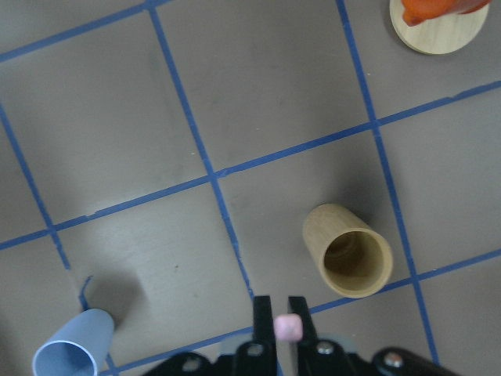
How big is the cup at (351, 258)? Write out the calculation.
Real size ≈ 13.1 cm
Opposite edges: (304, 221), (384, 284)
Size in pixels = √((384 - 304)² + (284 - 221)²) = 102 px
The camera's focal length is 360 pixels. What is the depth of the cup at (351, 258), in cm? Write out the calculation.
Depth = focal length · real size / size in pixels = 360 · 13.1 / 102 = 46.2 cm
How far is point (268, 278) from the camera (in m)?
0.54
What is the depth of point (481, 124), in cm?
50.3
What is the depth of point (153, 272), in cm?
53.6
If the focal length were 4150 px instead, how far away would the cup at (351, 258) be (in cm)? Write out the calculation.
Depth = focal length · real size / size in pixels = 4150 · 13.1 / 102 = 533.0 cm
